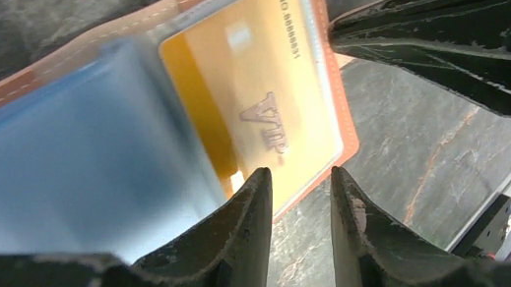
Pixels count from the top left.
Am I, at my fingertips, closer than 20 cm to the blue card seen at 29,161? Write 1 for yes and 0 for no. 1
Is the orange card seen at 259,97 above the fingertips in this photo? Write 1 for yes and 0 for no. 1
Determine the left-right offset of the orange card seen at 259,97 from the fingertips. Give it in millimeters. Left by 14 mm
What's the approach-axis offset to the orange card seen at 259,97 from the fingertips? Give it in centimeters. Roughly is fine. 2 cm
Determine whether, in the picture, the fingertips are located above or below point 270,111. Below
